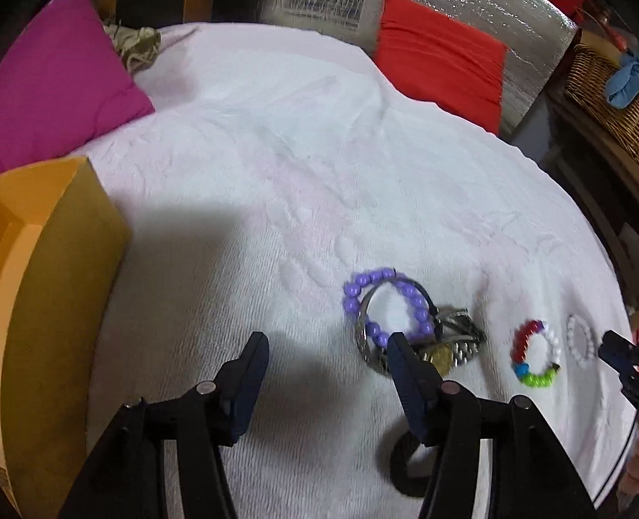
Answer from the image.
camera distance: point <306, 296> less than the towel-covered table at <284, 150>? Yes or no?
Yes
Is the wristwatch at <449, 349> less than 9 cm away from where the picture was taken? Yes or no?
No
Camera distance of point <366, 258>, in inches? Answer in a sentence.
Point <366, 258> has a depth from the camera of 6.3 in.
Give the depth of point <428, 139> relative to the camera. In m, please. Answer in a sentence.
From where the picture was taken, point <428, 139> is about 0.300 m away.
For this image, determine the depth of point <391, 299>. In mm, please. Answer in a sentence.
Relative to the camera, point <391, 299> sits at a depth of 148 mm.
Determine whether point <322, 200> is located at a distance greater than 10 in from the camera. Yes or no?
No
